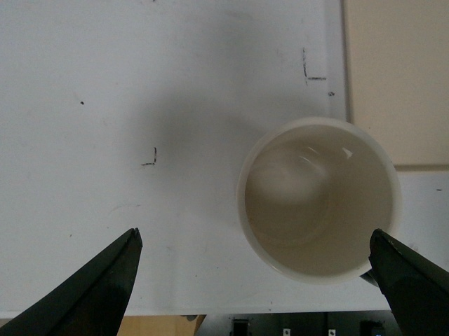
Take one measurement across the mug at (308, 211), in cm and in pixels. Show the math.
True size ≈ 9.3 cm
Edge pixels: (273, 267), (360, 130)
Size in the image = √((360 − 273)² + (267 − 130)²) = 162 px
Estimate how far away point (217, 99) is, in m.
0.24
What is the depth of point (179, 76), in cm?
24.5
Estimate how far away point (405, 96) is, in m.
0.25
